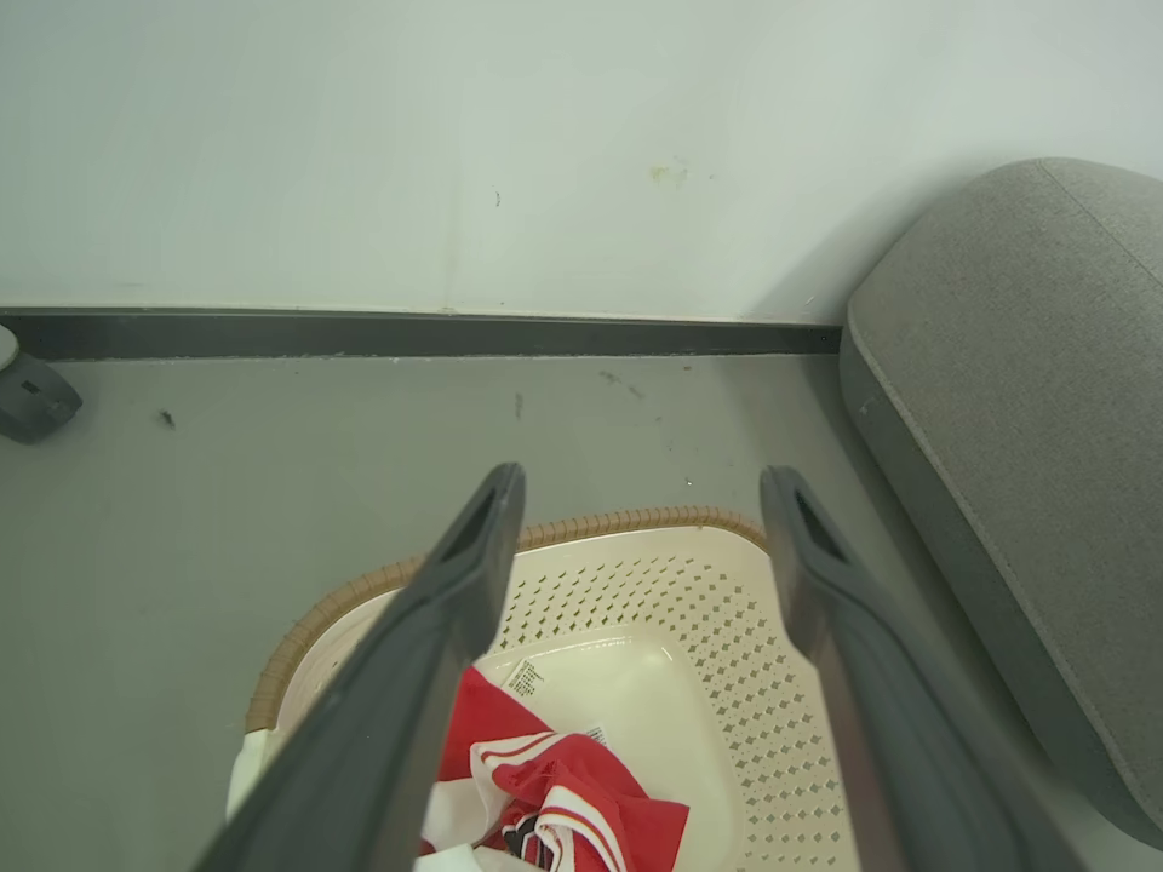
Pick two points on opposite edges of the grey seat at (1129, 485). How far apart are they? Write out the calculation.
Physical span ≈ 53.0 cm
Endpoints: (1129, 172), (1129, 831)
Span in pixels = 831 - 172 = 659 px
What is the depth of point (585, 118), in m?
0.396
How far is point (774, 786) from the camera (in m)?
0.386
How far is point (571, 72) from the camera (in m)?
0.367
